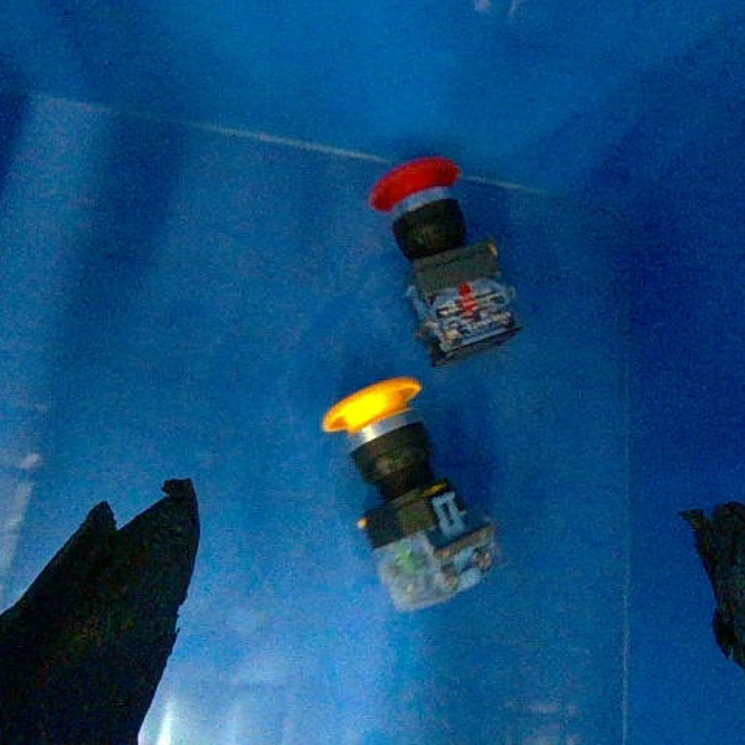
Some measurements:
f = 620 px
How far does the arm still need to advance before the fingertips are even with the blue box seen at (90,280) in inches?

about 5.9 in

